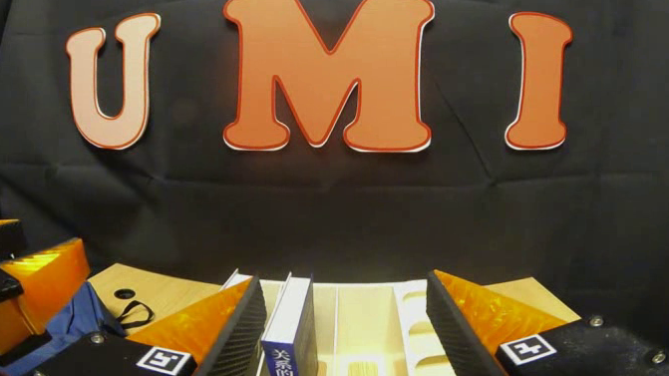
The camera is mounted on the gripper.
3D dist the spot at pixel (132, 186) to the spot at pixel (412, 195) = 567 millimetres.
the spot at pixel (163, 209) depth = 601 millimetres.
measured depth of the spot at pixel (316, 33) = 447 millimetres.
dist the spot at pixel (380, 222) to the spot at pixel (316, 33) = 389 millimetres.
the spot at pixel (109, 263) to the spot at pixel (163, 209) straight line = 286 millimetres.
depth excess of the spot at pixel (109, 263) over the spot at pixel (527, 213) = 87 millimetres.
the spot at pixel (412, 195) camera range = 550 millimetres.
